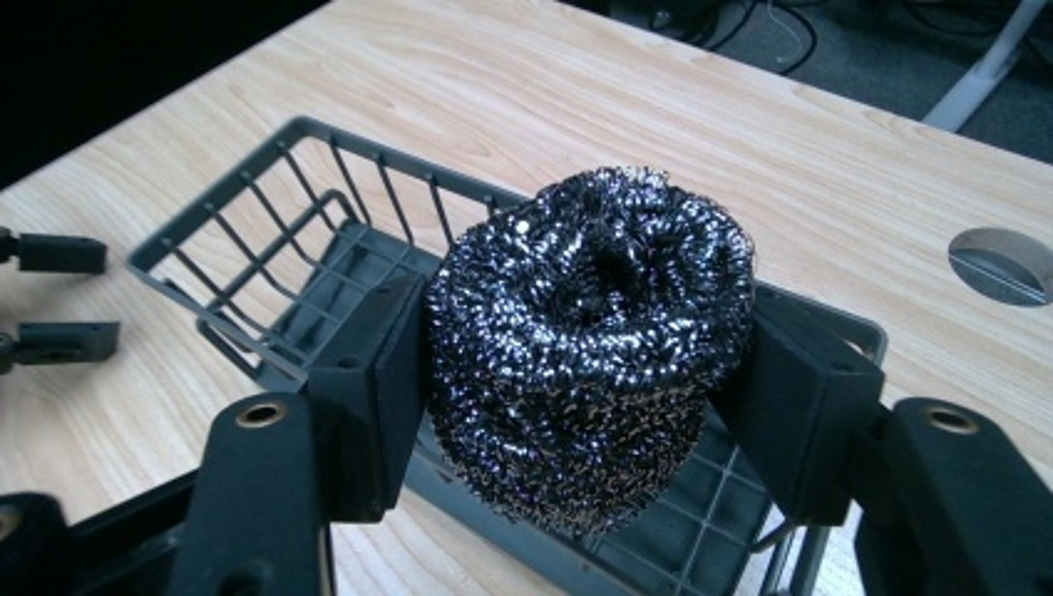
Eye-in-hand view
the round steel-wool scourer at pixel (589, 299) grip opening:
4.7 cm.
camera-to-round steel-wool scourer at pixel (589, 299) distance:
8.5 cm.
